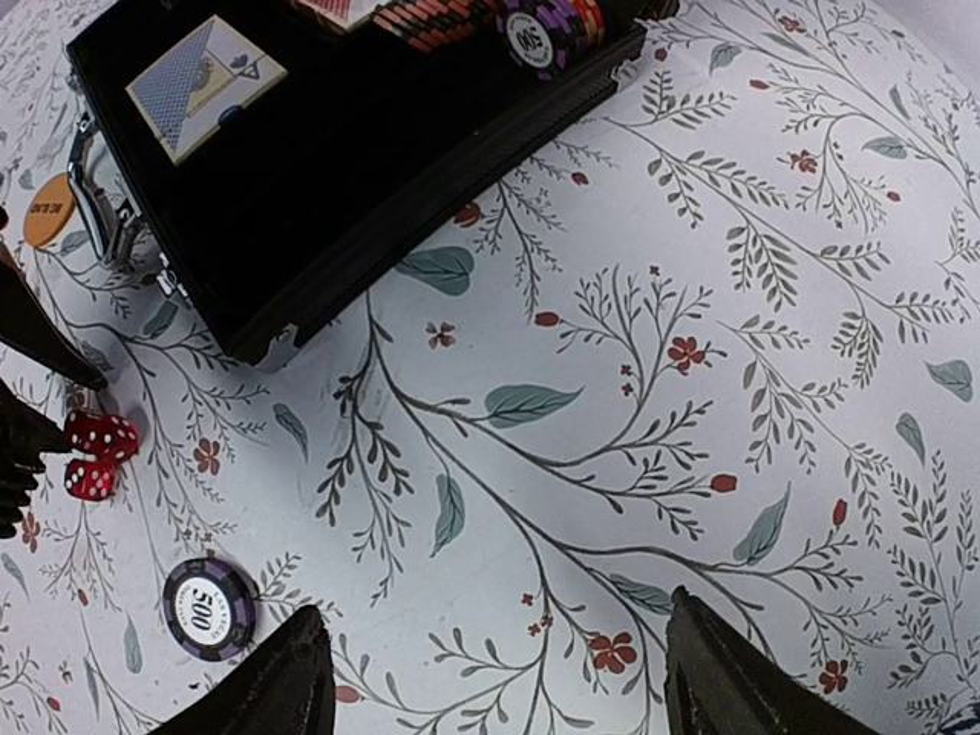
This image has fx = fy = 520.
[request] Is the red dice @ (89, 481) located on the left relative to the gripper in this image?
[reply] yep
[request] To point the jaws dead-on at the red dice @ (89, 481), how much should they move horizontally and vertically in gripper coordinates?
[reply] 6.5 in left, 1.0 in down
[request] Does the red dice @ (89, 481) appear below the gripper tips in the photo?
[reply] nope
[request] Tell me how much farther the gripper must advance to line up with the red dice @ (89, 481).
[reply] ~2.7 in
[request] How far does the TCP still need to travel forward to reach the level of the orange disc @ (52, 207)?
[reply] ~6.9 in
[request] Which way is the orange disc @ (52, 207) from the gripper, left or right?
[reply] left
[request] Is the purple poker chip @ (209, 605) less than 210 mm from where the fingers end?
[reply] yep
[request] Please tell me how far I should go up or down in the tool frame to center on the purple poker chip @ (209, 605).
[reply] 2.4 in down
